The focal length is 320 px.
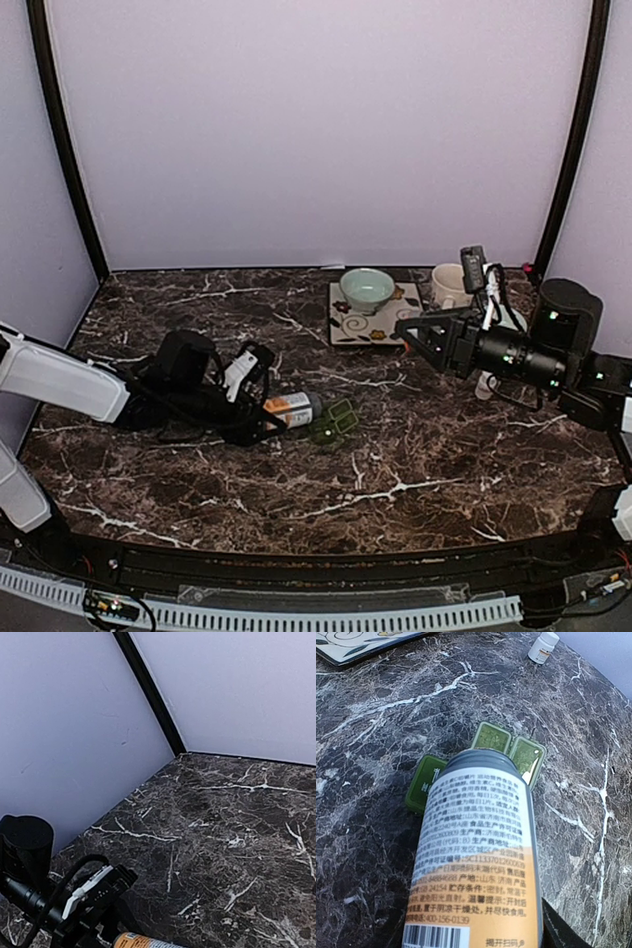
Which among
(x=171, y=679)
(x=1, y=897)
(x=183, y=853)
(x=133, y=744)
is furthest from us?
(x=133, y=744)

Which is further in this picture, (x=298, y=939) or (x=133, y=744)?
(x=133, y=744)

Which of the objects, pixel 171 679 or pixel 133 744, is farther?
pixel 133 744

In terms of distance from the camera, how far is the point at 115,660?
841 mm

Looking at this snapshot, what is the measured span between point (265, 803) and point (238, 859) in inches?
5.59

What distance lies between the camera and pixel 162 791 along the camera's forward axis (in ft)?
2.611

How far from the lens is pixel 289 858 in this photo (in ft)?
1.460

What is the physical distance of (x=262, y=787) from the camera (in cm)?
62.5

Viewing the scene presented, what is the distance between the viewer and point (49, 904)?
1.086ft

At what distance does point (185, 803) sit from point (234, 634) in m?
0.382

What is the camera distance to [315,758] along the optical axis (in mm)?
623

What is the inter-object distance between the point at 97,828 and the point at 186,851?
11.44 inches

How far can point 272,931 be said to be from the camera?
1.170 ft

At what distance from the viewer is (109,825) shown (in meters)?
0.768

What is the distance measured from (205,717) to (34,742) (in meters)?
0.443

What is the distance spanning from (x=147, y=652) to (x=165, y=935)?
28.10 inches

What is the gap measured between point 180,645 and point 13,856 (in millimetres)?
626

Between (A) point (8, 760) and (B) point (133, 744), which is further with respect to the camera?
(B) point (133, 744)

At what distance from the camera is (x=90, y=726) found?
2.707 ft

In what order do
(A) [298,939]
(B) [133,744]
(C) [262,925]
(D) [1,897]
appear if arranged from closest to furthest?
(A) [298,939], (C) [262,925], (D) [1,897], (B) [133,744]

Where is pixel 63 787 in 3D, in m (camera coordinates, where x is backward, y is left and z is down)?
(-0.800, 0.245, -0.009)

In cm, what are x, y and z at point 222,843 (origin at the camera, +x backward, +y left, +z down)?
(-54.1, -11.4, 9.0)

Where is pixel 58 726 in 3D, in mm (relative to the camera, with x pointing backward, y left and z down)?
(-770, 251, -163)
